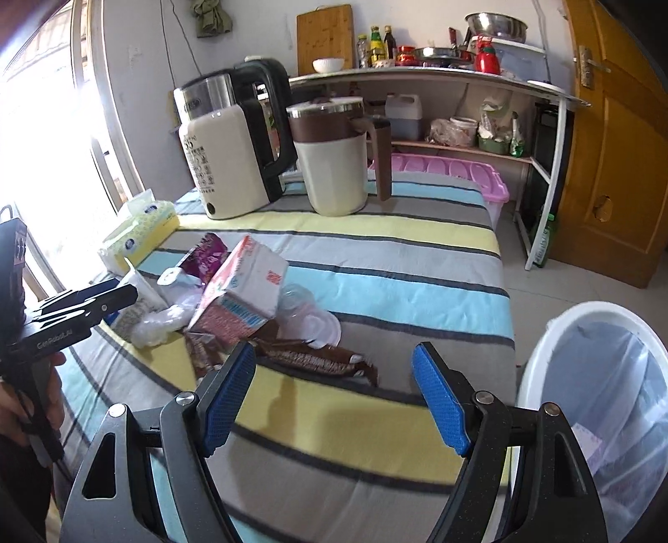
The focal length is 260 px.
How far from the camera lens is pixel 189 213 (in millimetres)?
411

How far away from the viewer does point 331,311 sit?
198 mm

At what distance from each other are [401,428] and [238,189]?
1.128 ft

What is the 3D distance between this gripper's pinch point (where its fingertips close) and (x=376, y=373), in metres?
0.04

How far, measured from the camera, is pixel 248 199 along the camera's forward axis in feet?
1.14

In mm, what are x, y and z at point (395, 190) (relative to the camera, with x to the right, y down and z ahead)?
(88, -127, 337)

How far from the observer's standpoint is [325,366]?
14.8 centimetres

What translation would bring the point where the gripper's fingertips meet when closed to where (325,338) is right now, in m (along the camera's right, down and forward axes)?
(-0.006, 0.004, 0.049)

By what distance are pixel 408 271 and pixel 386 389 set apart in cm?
10.9

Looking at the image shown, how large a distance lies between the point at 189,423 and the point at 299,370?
0.343ft

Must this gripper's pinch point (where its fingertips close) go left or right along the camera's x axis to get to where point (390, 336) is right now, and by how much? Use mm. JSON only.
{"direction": "right", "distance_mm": 39}

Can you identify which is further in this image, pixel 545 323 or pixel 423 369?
pixel 545 323

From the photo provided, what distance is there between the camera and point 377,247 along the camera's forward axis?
24.9 centimetres

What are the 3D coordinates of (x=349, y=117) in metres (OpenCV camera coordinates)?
(0.018, -0.168, 0.224)

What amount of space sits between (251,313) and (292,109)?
0.741ft

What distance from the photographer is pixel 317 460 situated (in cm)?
11.7

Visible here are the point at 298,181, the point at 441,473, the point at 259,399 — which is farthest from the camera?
the point at 298,181

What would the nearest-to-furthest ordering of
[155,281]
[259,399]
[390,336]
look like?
[259,399] < [390,336] < [155,281]

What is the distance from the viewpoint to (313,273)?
0.23 m

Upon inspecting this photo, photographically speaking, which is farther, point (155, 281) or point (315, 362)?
point (155, 281)

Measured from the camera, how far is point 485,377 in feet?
0.44

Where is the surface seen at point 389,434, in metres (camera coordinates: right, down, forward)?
(0.032, 0.086, 0.123)

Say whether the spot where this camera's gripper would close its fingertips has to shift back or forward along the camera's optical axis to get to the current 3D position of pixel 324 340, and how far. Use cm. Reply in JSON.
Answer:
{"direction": "forward", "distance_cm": 4.8}

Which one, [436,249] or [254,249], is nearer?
[254,249]

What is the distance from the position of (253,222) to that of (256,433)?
271mm

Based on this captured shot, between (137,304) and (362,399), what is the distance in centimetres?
20.8

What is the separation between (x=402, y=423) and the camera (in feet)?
0.42
